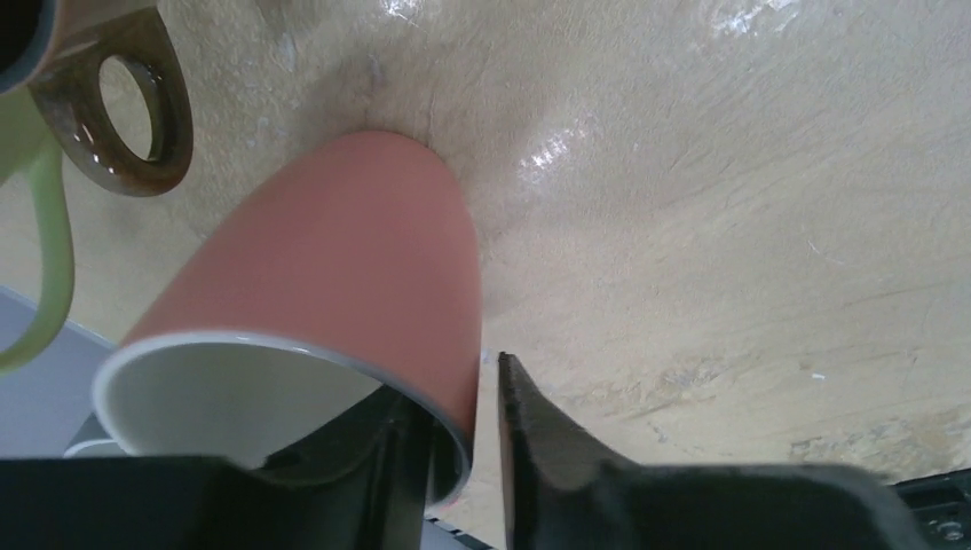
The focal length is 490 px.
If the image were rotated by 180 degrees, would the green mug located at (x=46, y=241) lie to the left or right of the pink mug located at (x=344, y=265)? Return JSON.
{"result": "right"}
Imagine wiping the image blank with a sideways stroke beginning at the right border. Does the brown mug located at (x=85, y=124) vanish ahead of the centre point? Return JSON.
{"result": "no"}
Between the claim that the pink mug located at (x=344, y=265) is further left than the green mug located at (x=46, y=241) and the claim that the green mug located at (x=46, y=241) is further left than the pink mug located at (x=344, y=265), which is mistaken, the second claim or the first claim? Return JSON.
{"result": "the first claim"}
